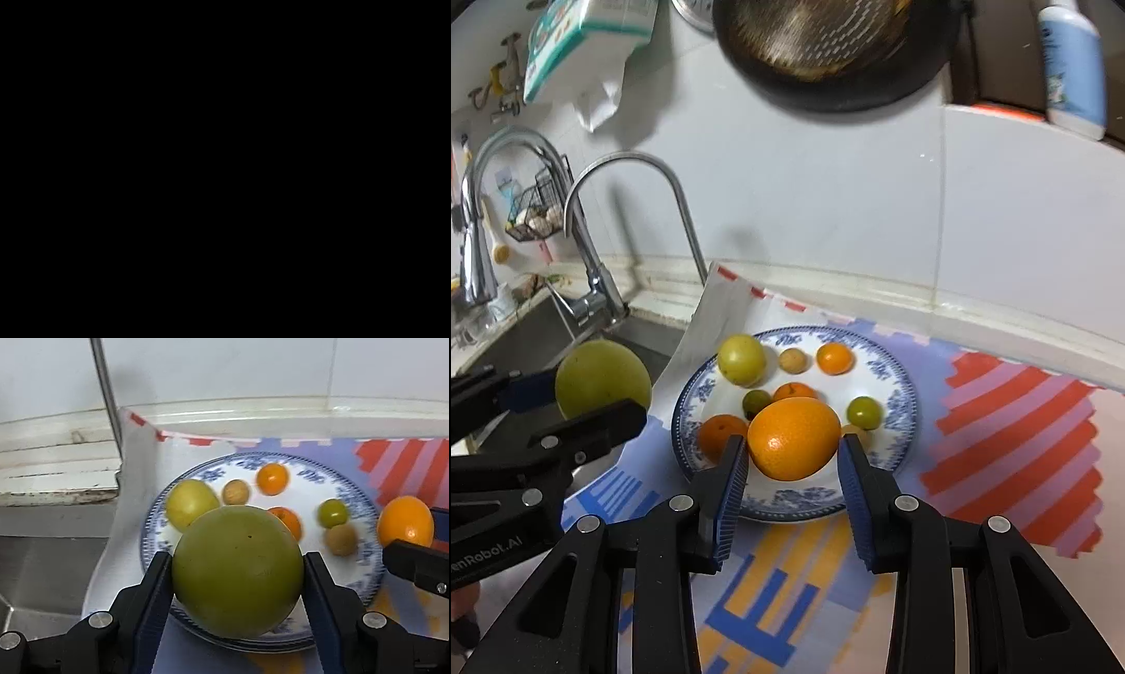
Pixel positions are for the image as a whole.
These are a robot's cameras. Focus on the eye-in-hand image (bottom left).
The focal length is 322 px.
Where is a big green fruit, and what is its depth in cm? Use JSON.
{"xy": [238, 571], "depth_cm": 9.3}
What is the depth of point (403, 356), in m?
0.33
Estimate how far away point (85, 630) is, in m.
0.07
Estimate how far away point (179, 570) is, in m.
0.10
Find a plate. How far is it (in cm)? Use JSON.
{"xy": [367, 578], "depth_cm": 23.8}
